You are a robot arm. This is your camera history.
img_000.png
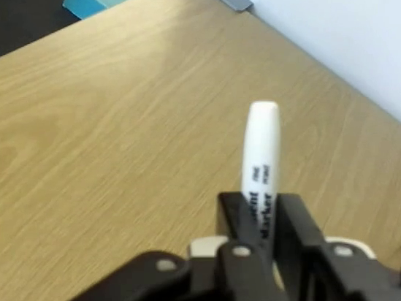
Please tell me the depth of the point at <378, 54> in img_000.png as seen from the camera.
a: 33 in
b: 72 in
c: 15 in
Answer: a
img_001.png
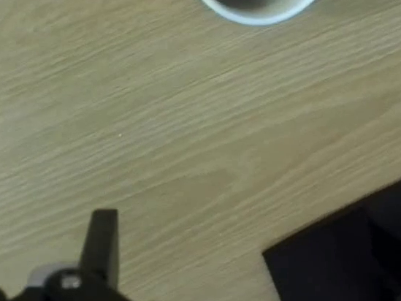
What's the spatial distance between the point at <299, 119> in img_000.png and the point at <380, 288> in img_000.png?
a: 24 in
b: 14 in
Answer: a
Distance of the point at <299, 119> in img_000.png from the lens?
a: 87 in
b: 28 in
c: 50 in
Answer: b
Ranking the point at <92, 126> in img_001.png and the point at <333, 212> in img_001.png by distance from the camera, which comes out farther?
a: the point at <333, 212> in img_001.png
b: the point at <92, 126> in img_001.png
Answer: a
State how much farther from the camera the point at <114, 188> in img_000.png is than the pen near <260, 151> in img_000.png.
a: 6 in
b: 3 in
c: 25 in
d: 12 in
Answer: d
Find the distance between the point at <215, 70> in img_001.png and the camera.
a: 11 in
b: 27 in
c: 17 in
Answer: c
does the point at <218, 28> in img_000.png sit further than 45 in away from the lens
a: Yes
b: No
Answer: b
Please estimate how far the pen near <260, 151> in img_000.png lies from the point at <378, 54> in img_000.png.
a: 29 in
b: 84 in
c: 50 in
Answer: a
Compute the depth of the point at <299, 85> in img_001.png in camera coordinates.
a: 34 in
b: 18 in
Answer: b
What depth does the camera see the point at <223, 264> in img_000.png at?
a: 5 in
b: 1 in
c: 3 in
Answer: a
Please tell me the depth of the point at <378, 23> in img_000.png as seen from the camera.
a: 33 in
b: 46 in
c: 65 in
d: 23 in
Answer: a
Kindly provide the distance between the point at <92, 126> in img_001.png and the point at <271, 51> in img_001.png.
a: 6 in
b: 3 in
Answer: a
